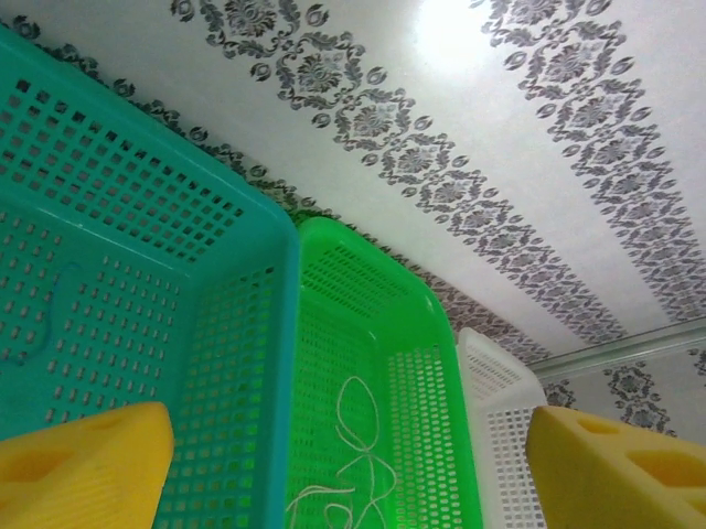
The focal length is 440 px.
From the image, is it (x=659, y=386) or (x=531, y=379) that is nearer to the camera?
(x=531, y=379)

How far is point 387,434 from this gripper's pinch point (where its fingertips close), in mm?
444

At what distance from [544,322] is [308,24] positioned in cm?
59.9

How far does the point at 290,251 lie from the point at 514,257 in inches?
11.97

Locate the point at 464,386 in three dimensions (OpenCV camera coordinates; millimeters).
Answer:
(138, 137, 501)

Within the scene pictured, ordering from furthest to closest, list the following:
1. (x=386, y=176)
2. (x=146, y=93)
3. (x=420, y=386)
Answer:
(x=420, y=386), (x=386, y=176), (x=146, y=93)

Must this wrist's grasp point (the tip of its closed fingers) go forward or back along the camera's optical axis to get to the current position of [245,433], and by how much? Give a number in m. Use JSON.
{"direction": "forward", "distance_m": 0.192}

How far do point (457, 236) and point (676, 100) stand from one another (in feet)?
0.73

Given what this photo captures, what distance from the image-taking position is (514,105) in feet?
1.10

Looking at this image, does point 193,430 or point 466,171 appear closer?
point 193,430

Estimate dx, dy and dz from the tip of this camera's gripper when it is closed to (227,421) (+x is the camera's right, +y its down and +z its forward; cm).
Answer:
(-8.2, 7.2, 20.6)

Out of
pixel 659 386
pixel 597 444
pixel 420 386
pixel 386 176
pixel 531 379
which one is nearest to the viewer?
pixel 597 444

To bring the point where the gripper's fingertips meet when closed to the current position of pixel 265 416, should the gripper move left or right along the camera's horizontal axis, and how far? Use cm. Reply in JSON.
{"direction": "left", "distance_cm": 5.3}

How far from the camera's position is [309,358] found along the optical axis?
0.47 metres

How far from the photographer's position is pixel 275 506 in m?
0.26

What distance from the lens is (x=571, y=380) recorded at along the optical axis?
829mm

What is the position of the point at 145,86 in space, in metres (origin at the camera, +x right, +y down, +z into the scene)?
(-0.141, -0.128, 0.303)

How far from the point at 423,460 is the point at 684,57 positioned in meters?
0.43

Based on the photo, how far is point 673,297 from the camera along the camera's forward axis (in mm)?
643

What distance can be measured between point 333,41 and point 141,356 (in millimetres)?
269

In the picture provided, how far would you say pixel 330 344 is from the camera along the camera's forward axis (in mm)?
500

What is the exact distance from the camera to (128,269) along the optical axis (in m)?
0.35

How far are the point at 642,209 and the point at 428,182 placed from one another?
0.25m

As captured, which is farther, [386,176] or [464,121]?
[386,176]

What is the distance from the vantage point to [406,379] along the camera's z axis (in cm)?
53.3

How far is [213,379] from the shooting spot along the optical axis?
0.33 metres

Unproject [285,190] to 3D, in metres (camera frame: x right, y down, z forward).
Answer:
(-0.056, -0.073, 0.404)
